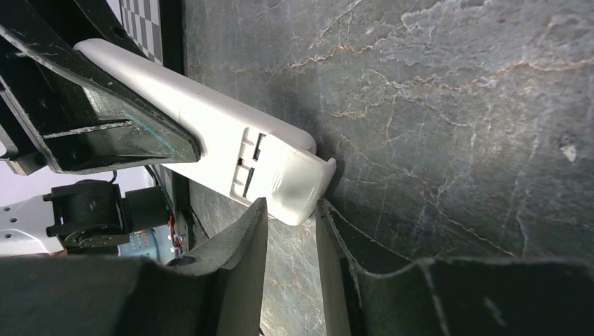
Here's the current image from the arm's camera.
Input: how far till the fingertips are even with the remote control @ (x=217, y=122)
(Unit: inches)
Output: 1.0 inches
Input: For alignment with the remote control @ (x=217, y=122), what lateral step should the arm take, in inches?
Output: left 1.4 inches
